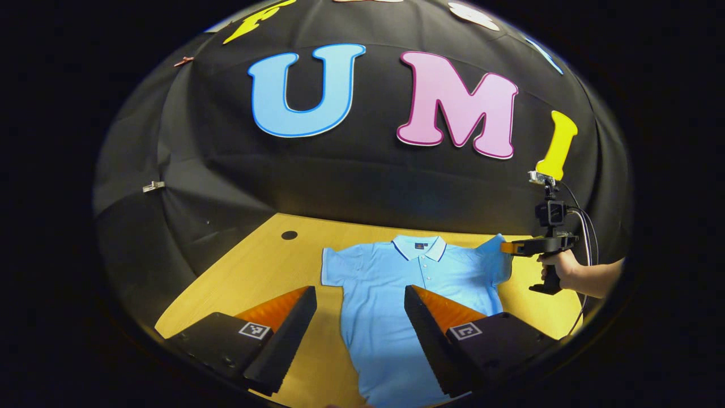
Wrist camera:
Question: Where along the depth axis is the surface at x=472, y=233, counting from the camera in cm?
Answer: 56.8

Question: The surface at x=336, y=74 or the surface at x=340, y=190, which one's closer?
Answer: surface at x=336, y=74

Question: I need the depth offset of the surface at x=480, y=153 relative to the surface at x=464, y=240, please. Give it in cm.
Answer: -13.8

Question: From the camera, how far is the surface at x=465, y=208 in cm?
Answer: 51.0

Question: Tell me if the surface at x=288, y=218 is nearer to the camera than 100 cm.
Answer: yes

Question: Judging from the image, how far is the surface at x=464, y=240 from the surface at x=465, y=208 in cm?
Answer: 12.1

